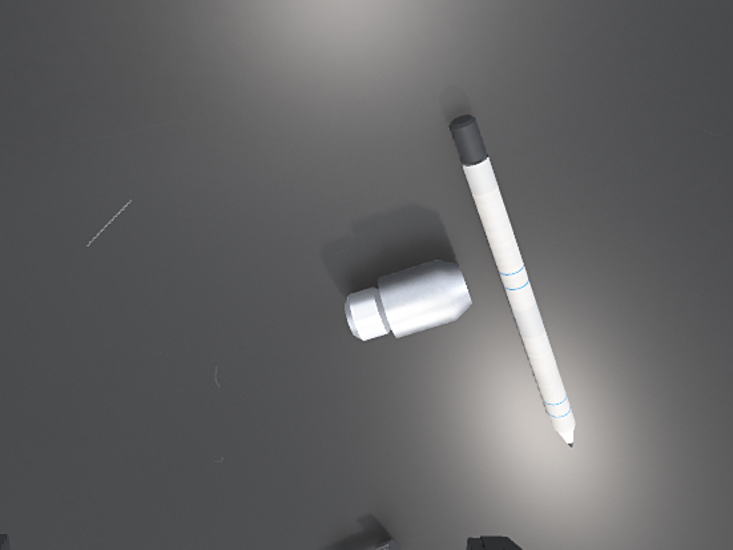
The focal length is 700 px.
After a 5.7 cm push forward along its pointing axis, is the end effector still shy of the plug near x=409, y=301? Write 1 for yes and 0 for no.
1
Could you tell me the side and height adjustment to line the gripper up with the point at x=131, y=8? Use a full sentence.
Pointing the fingers straight at the point at x=131, y=8 calls for a shift of 4.2 cm to the left and 8.7 cm up.
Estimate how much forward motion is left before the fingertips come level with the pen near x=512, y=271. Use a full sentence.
The gripper's remaining advance to be level with the pen near x=512, y=271 is 12.3 cm.
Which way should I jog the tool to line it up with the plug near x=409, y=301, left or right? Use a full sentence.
The side of the gripper that the plug near x=409, y=301 is on is the right.
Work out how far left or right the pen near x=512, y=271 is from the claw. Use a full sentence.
I need to move sideways to line up with the pen near x=512, y=271, and the move is 8.3 cm to the right.
